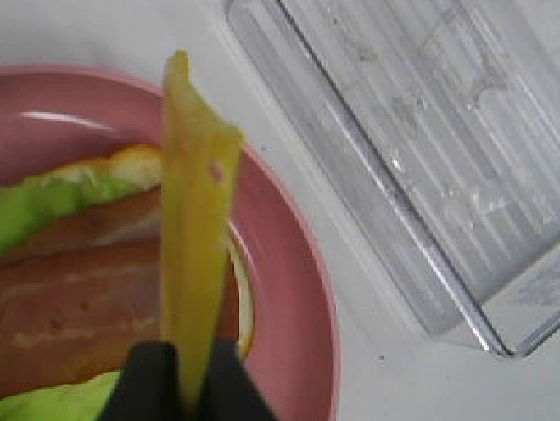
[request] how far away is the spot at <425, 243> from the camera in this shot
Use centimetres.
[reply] about 32.8 cm
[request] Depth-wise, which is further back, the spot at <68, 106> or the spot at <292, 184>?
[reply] the spot at <292, 184>
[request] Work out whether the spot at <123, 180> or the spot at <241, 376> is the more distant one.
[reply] the spot at <123, 180>
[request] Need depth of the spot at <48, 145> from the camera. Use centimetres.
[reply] about 31.5 cm
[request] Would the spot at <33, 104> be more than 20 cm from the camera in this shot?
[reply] yep
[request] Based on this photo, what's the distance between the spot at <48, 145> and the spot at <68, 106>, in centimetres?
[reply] about 1.8 cm
